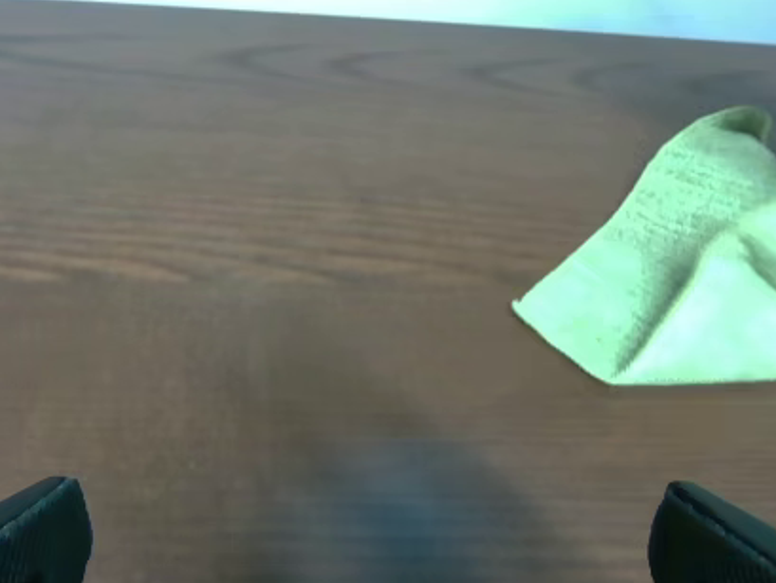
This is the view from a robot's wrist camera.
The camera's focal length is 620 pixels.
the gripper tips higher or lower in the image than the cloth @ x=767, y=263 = Lower.
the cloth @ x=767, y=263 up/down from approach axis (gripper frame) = Down by 4.9 cm.
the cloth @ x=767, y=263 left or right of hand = Right.
